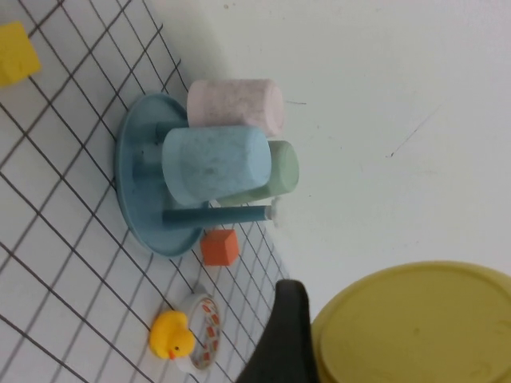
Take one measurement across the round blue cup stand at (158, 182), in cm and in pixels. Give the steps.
True span ≈ 16.5 cm
Edges: (138, 100), (176, 255)
Apparent span = √((176 − 138)² + (255 − 100)²) = 160 px
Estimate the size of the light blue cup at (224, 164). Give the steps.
True span ≈ 9.6 cm
Edges: (162, 168), (271, 162)
Apparent span = √((271 − 162)² + (168 − 162)²) = 109 px
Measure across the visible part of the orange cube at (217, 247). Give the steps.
True span ≈ 4.7 cm
Edges: (201, 248), (238, 246)
Apparent span = √((238 − 201)² + (248 − 246)²) = 37 px
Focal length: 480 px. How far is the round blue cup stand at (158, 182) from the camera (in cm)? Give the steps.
Distance = focal length × true span / apparent span = 480 × 16.5 / 160 = 49.5 cm
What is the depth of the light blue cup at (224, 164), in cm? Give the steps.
Distance = focal length × true span / apparent span = 480 × 9.6 / 109 = 42.3 cm
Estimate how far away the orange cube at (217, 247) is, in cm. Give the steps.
Distance = focal length × true span / apparent span = 480 × 4.7 / 37 = 61.0 cm
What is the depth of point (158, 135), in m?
0.511
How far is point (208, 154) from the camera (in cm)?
41.1
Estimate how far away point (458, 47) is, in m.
0.542
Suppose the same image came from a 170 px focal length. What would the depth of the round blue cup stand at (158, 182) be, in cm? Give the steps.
Distance = focal length × true span / apparent span = 170 × 16.5 / 160 = 17.5 cm
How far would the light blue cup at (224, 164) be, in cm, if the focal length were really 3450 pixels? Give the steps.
Distance = focal length × true span / apparent span = 3450 × 9.6 / 109 = 303.9 cm
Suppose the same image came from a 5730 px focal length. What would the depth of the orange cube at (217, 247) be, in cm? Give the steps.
Distance = focal length × true span / apparent span = 5730 × 4.7 / 37 = 727.9 cm
